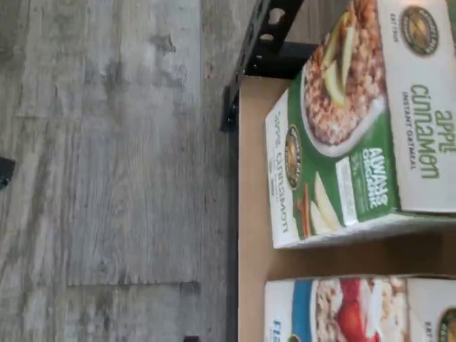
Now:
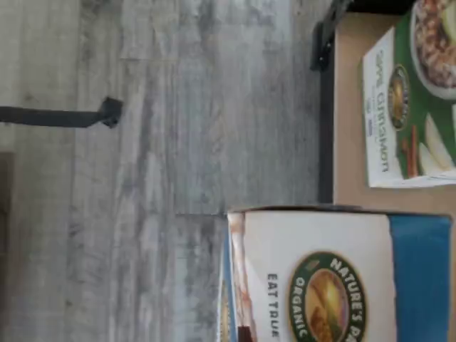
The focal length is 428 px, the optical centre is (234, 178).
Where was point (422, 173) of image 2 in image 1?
[314, 233]
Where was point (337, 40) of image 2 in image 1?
[240, 102]
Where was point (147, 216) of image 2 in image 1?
[34, 290]
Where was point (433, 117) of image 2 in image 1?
[320, 175]
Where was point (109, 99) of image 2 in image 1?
[1, 158]
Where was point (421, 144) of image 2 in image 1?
[312, 203]
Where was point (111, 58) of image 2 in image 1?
[6, 114]
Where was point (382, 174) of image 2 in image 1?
[283, 235]
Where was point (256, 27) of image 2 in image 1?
[166, 88]
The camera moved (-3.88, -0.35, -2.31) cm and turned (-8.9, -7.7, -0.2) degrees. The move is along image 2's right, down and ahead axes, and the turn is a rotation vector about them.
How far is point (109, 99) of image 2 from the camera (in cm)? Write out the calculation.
Same point in image 1: (1, 158)
Lens distortion: small
Without the rotation = (1, 158) rotated by (8.9, 7.7, 0.2) degrees = (68, 93)
Shift in x = 68 - 109 = -41 px
Pixels from centre = 68 - 234 = -166 px
Depth = (focal length * move right - pixels from centre * move ahead) / shift = (428 * (-3.88) - (-166) * (-2.31)) / (-41) = (-1660.64 - 383.46) / (-41) = -2044.1 / (-41) = 49.9 cm
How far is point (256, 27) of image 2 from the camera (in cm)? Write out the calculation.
Same point in image 1: (166, 88)
Lens distortion: small
Without the rotation = (166, 88) rotated by (8.9, 7.7, 0.2) degrees = (223, 17)
Shift in x = 223 - 256 = -33 px
Pixels from centre = 223 - 234 = -11 px
Depth = (focal length * move right - pixels from centre * move ahead) / shift = (428 * (-3.88) - (-11) * (-2.31)) / (-33) = (-1660.64 - 25.41) / (-33) = -1686.05 / (-33) = 51.1 cm
